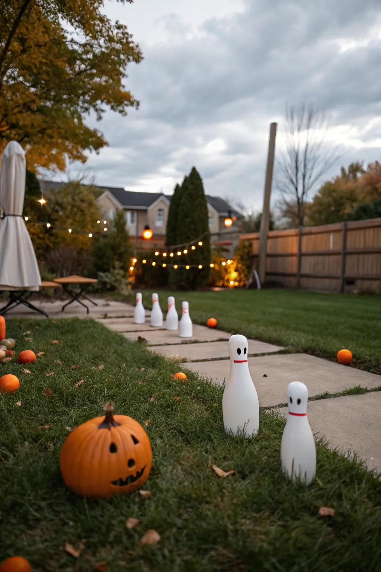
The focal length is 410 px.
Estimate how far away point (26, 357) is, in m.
3.52
